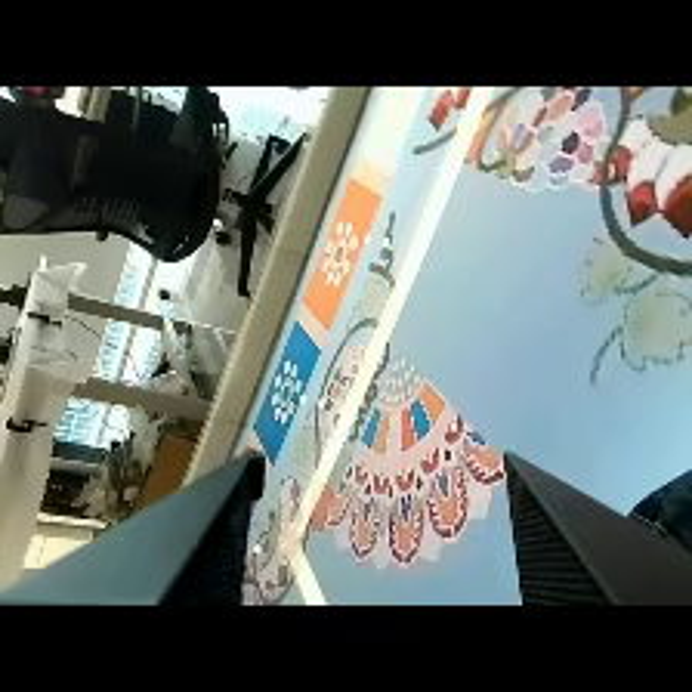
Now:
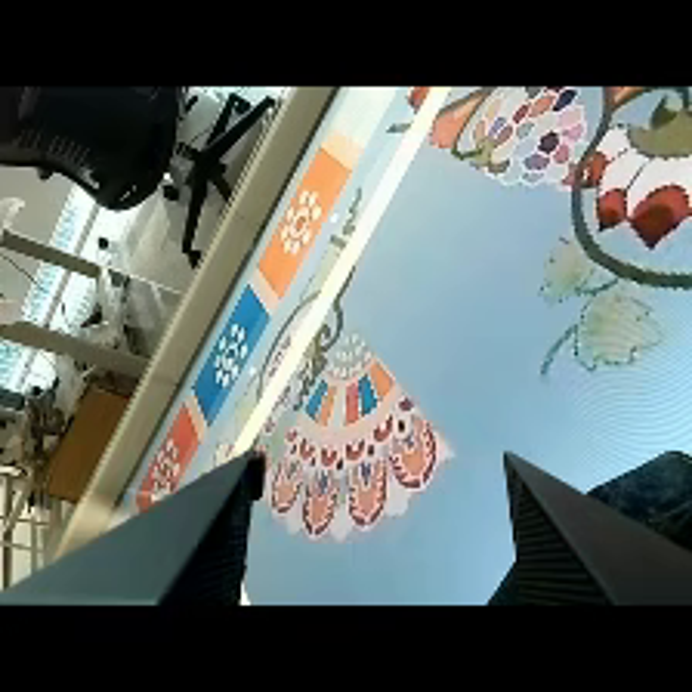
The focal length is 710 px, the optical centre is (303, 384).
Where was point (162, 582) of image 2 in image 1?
on the gripper
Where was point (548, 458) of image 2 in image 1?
[608, 464]
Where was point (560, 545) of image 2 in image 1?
on the gripper
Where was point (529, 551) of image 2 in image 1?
on the gripper
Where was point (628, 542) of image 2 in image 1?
on the gripper
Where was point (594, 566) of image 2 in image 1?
on the gripper
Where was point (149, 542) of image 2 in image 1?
on the gripper
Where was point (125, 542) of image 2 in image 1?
on the gripper
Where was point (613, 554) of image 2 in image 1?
on the gripper
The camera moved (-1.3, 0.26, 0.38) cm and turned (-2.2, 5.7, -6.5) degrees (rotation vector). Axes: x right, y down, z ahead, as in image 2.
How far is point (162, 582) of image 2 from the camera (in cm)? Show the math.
Match in image 1: it moves with the camera, so can't triangulate
Estimated depth ≈ 10.8 cm
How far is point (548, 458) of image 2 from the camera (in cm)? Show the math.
Match in image 1: (608, 464)
Lens distortion: small
Without the rotation = (608, 464) rotated by (2.2, -5.7, 6.5) degrees = (518, 463)
Parallax in x = 518 − 548 = -30 px
Pixels from centre = 518 − 303 = 215 px
Depth = (focal length × move right − pixels from centre × move ahead) / parallax = (710 × (-1.3) − 215 × 0.38) / (-30) = (-923 − 81.7) / (-30) = -1004.7 / (-30) = 33.5 cm
